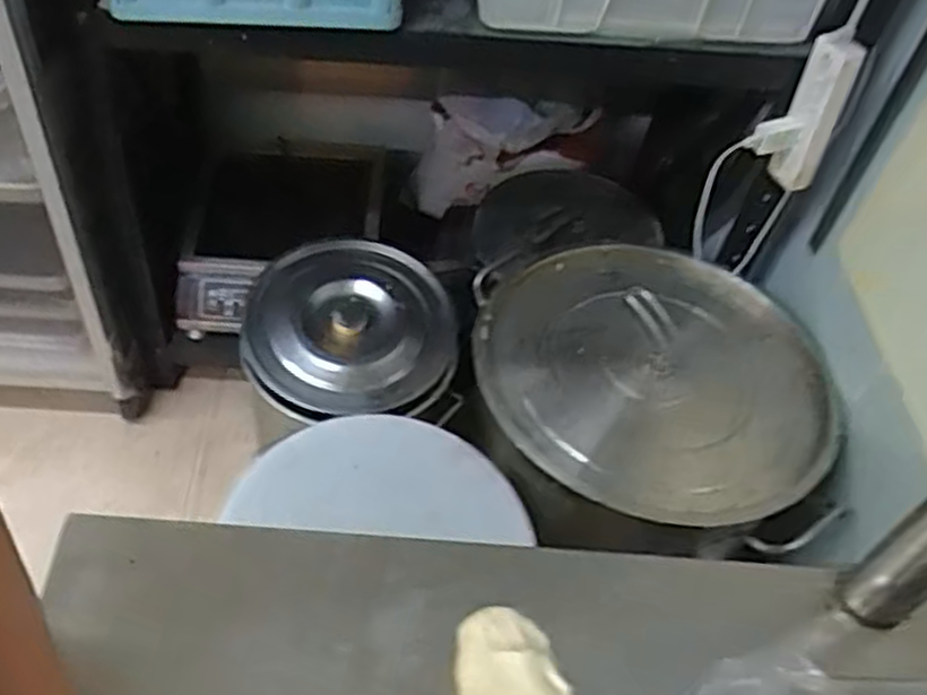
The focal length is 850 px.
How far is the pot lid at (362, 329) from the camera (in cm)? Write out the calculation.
Endpoints: (239, 331), (460, 331)
True size ≈ 33.2 cm
Apparent size = 460 - 239 = 221 px
Distance = focal length · true size / apparent size = 850 · 33.2 / 221 = 127.7 cm
